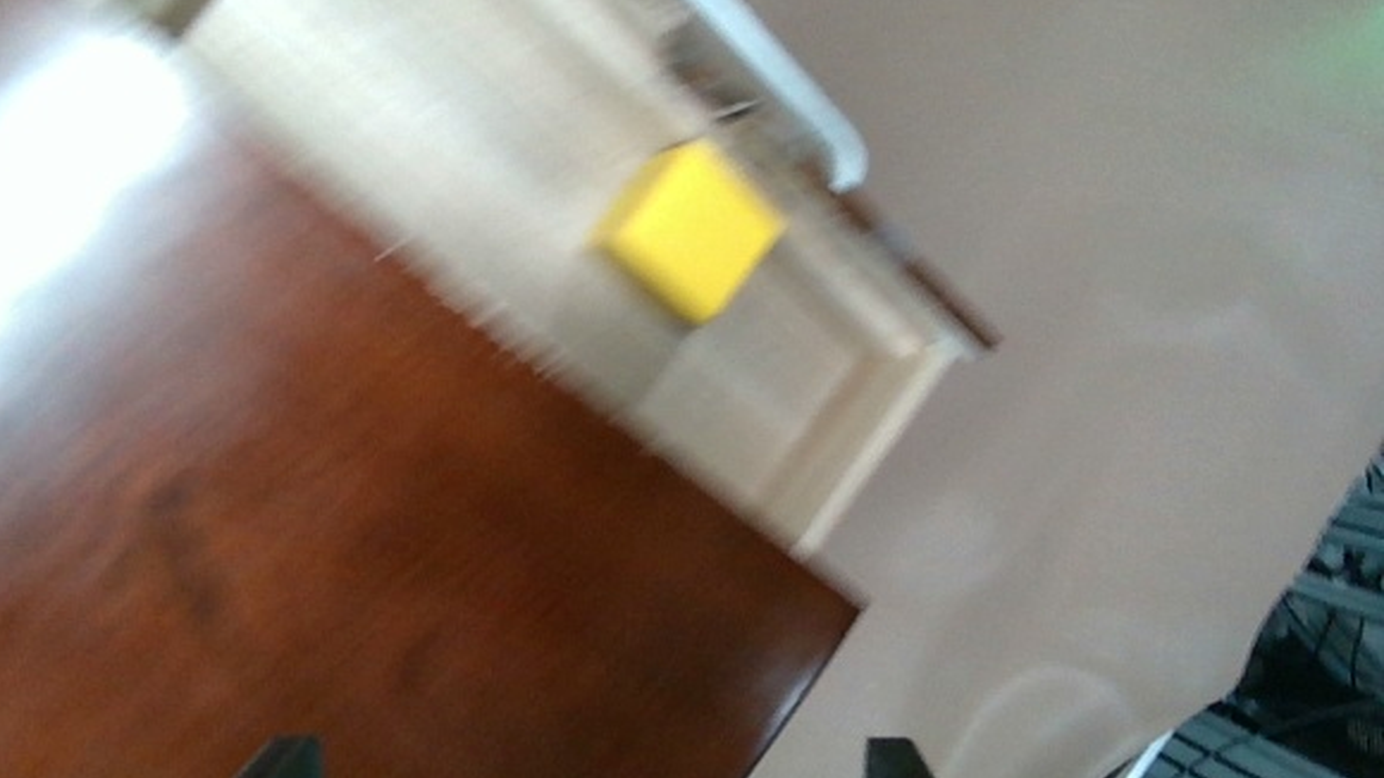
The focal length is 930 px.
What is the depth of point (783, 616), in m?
0.349
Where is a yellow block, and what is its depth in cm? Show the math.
Location: (686, 225)
Edges: (635, 179), (749, 274)
Span in the image = √((749 - 635)² + (274 - 179)²) = 148 px
Actual span ≈ 6.1 cm
Distance = focal length × actual span / span in the image = 930 × 6.1 / 148 = 38.3 cm
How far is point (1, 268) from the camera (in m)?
0.244
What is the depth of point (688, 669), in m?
0.338
